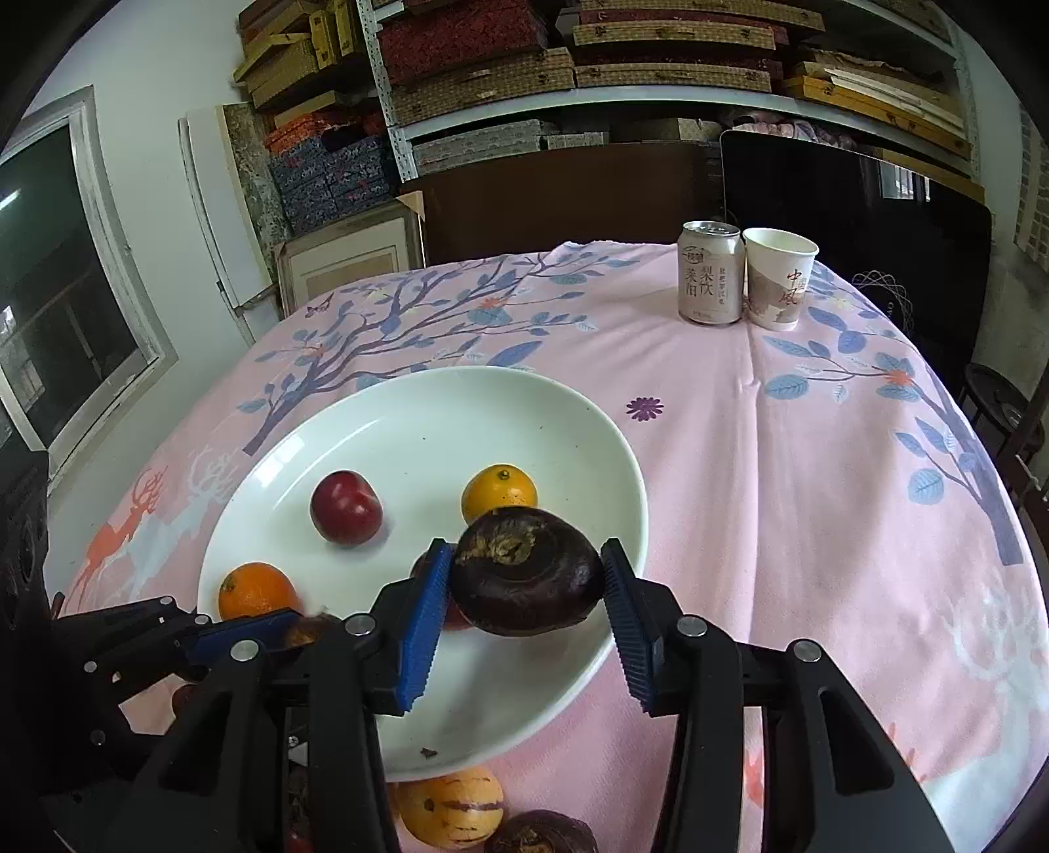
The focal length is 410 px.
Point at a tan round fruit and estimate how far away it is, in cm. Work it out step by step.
Position in the image: (500, 484)
Edges: (461, 499), (531, 481)
Size in the image = sqrt((531 - 461)**2 + (499 - 481)**2) = 72 px
True size ~ 3.4 cm
Distance = focal length * true size / size in the image = 410 * 3.4 / 72 = 19.4 cm
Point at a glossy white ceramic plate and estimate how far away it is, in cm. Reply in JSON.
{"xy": [417, 434], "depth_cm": 27.3}
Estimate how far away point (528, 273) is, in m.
0.47
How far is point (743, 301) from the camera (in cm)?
32.7
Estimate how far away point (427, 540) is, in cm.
20.9
